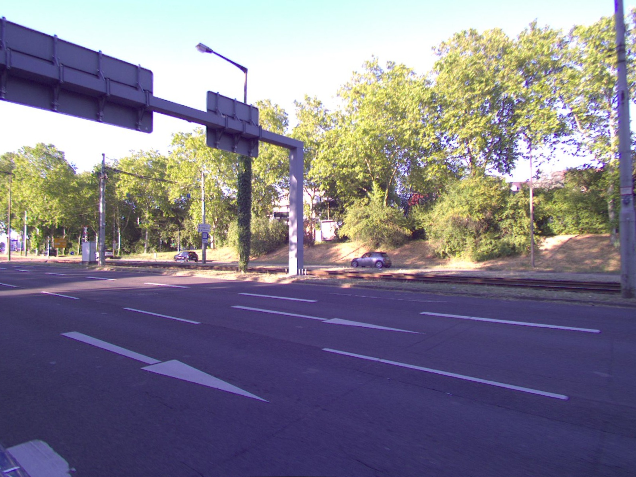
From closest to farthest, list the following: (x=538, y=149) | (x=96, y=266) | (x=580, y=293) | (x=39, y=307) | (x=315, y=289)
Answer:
(x=39, y=307)
(x=580, y=293)
(x=315, y=289)
(x=96, y=266)
(x=538, y=149)

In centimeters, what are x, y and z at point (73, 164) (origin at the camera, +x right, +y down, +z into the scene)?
(-4617, -1363, 7218)

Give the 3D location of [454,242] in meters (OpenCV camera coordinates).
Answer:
(12.62, 0.37, 37.64)

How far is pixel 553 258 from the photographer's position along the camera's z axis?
32.1m

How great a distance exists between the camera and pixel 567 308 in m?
8.35

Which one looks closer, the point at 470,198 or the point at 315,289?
the point at 315,289

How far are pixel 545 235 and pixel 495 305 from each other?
3206 cm

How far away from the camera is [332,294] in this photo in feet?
35.2

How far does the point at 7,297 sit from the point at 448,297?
1179 centimetres

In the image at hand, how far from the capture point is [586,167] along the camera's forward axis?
37.8 meters

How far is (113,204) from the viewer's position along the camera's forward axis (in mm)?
77211

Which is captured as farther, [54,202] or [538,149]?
[54,202]

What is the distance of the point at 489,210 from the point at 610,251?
29.1 ft

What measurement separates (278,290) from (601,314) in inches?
302

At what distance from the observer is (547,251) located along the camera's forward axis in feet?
111

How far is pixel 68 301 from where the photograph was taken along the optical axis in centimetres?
962

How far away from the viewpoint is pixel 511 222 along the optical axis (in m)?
35.3

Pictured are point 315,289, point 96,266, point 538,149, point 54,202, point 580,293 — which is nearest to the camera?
point 580,293

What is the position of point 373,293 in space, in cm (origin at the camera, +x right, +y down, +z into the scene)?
(148, 145, 1089)

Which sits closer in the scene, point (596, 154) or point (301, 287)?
point (301, 287)

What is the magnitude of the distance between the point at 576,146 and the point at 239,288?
34.1 metres

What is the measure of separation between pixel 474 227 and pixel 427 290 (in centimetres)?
2596

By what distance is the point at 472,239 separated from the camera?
36.2m
